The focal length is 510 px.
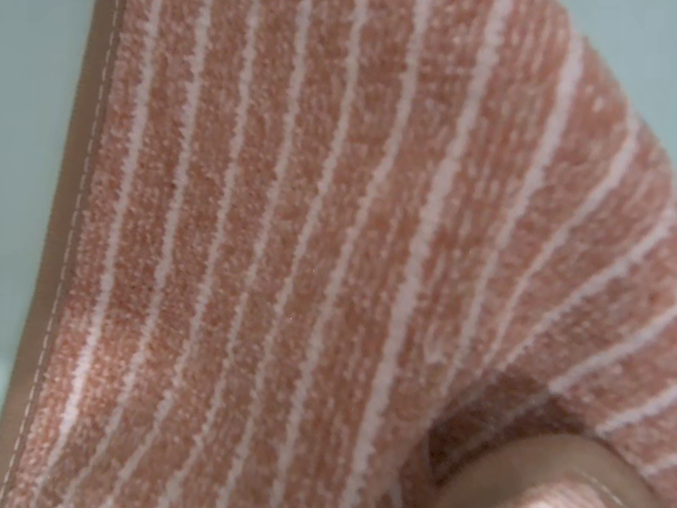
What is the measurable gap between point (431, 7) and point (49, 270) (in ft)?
0.369

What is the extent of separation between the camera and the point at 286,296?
12.6cm

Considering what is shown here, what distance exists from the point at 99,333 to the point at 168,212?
0.036 m

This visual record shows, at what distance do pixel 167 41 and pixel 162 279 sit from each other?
0.185 ft

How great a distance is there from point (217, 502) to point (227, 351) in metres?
0.034

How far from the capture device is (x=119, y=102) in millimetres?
123

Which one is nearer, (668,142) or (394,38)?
(394,38)

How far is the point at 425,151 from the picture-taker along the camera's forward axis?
12.2 centimetres

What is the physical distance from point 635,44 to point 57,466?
0.181m

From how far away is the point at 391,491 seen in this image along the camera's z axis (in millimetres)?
124

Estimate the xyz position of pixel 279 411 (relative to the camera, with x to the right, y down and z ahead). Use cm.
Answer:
(-1.6, 3.7, 12.5)

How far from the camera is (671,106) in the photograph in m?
0.140

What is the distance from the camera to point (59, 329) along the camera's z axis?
0.413 ft

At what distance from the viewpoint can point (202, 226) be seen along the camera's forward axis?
127mm

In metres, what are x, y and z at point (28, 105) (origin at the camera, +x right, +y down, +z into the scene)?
(-0.081, -0.036, 0.123)

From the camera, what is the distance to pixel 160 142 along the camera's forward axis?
0.409 feet

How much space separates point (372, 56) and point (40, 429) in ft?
0.406

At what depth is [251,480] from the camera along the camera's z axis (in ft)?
0.405

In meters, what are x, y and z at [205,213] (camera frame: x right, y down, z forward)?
(-0.035, -0.010, 0.126)
